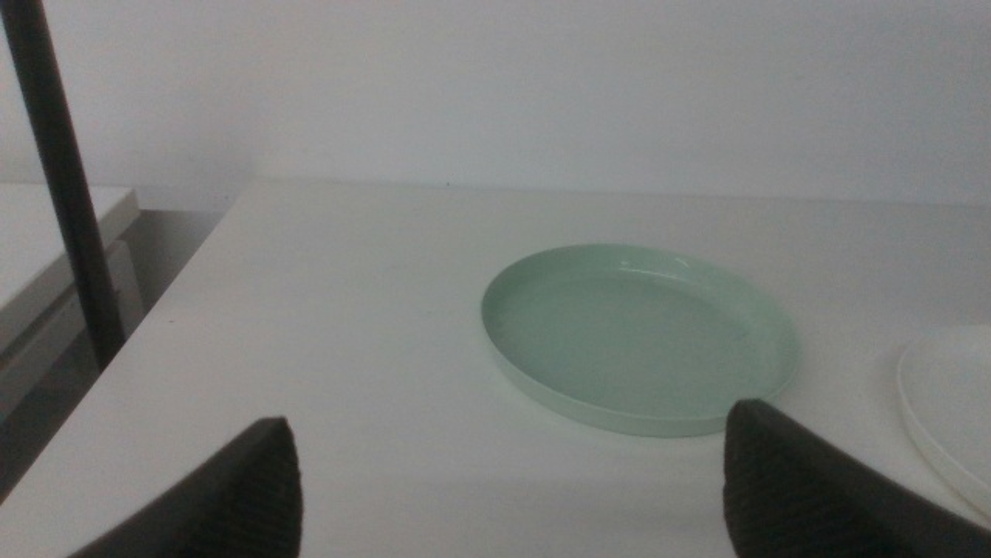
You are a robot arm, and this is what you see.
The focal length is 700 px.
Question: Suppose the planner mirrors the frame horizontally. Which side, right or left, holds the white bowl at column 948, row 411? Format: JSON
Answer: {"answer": "left"}

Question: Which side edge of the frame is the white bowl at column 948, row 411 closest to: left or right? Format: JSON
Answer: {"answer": "right"}

